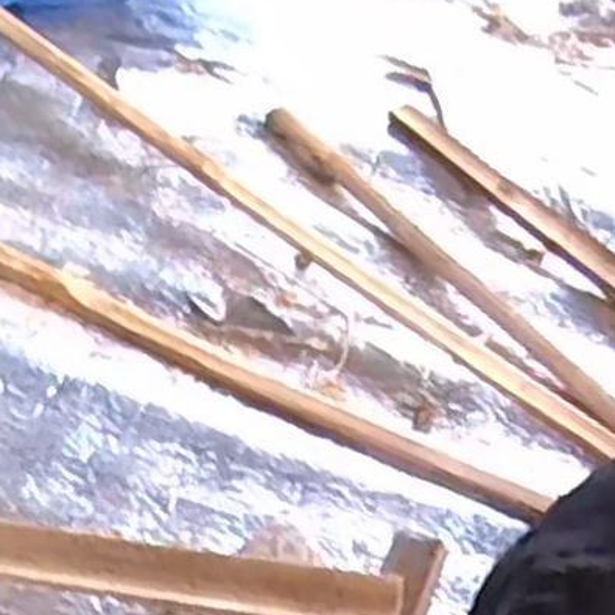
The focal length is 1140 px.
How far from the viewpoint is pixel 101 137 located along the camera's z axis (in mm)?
926

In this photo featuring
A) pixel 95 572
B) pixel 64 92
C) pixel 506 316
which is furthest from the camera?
pixel 64 92

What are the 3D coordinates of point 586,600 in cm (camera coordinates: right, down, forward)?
(12.1, 12.7, 49.5)

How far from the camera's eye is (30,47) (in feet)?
3.149

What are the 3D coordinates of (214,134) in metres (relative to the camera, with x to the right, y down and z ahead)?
(-0.077, -0.142, 0.929)

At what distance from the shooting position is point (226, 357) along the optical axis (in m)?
0.783

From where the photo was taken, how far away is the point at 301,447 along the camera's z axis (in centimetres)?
72.8

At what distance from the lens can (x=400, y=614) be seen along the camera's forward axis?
0.534 metres

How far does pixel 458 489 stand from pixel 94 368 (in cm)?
25.7

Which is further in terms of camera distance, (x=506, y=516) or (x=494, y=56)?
(x=494, y=56)

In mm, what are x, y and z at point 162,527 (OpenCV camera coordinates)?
(-88, 133, 690)

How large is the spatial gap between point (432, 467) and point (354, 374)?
0.309 ft

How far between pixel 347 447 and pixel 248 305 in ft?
0.464

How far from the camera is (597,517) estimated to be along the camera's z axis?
0.533 m

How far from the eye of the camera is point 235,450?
0.723 metres

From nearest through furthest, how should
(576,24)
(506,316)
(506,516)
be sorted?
(506,516)
(506,316)
(576,24)

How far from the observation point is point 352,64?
0.992 meters

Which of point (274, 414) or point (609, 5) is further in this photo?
point (609, 5)

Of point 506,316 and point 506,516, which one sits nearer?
point 506,516

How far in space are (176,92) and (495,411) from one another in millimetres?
395

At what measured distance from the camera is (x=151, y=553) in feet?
1.886

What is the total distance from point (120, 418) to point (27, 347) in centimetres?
9.2

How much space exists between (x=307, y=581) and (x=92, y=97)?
20.57 inches
